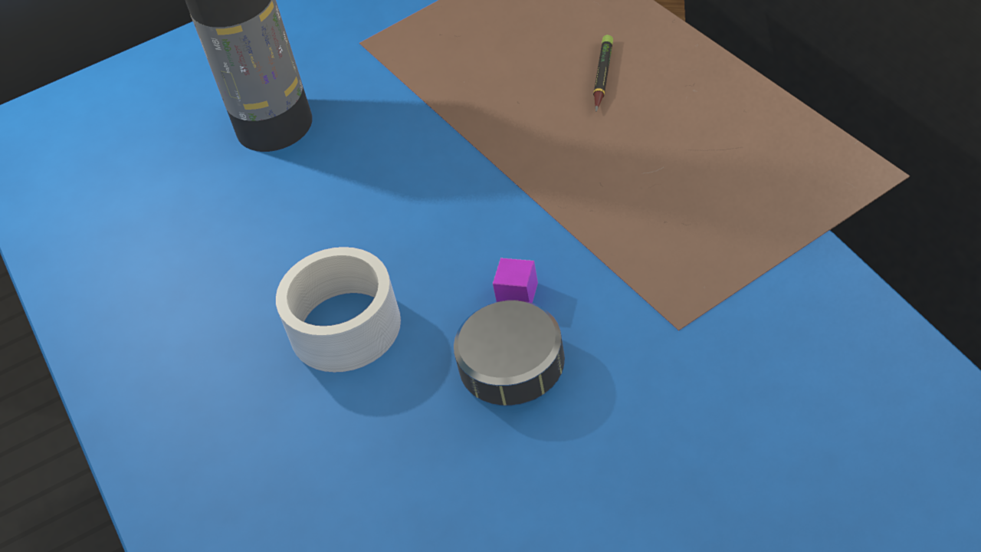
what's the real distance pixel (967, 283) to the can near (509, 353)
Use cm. Approximately 69.2 cm.
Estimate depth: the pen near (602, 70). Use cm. Depth: 130.4 cm.
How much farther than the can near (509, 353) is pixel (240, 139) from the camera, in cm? About 25.5 cm further away.
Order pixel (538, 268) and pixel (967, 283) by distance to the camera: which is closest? That would be pixel (538, 268).
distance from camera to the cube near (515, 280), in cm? About 112.0 cm from the camera.
